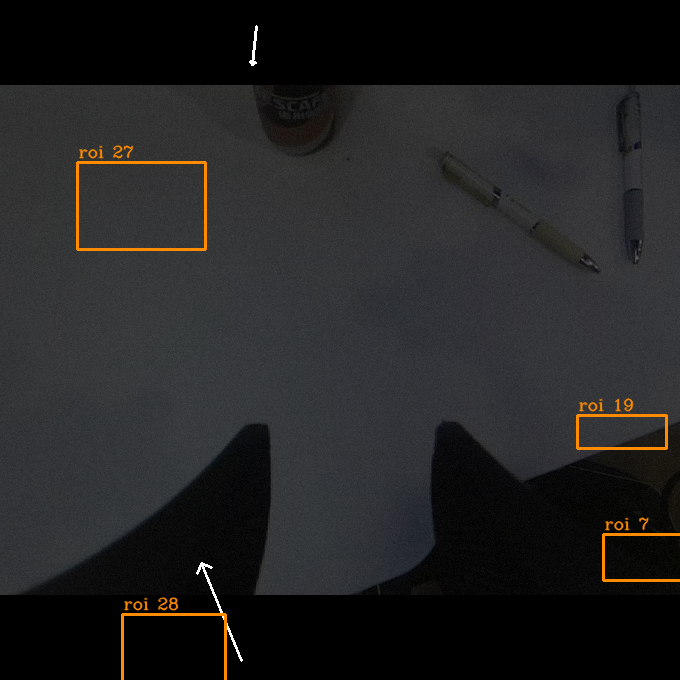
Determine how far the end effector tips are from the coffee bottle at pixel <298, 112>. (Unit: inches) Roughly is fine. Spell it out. eleven inches
